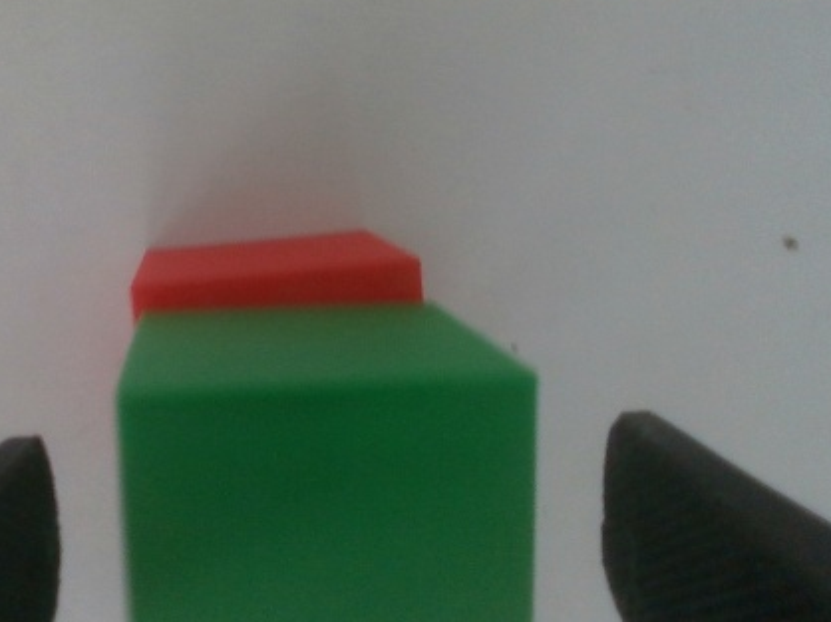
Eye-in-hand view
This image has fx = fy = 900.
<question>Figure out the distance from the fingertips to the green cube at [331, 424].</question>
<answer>The distance separating the green cube at [331, 424] from the fingertips is 1.3 cm.</answer>
